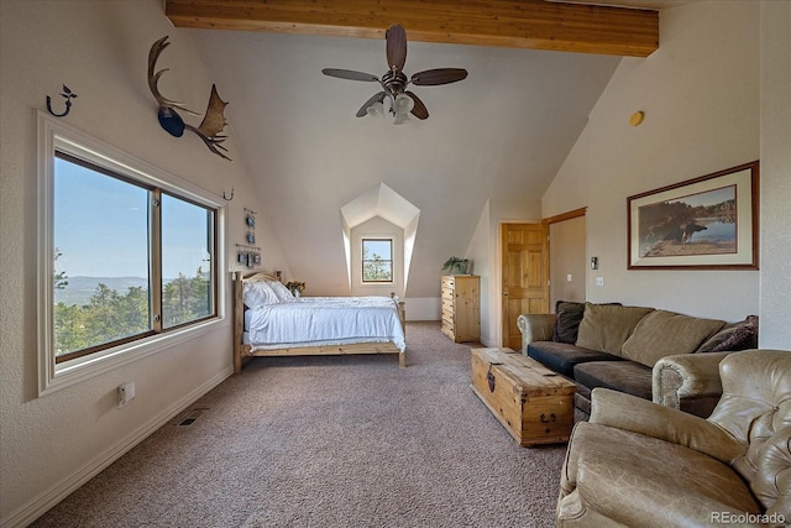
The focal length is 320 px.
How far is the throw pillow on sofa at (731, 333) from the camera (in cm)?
205.5
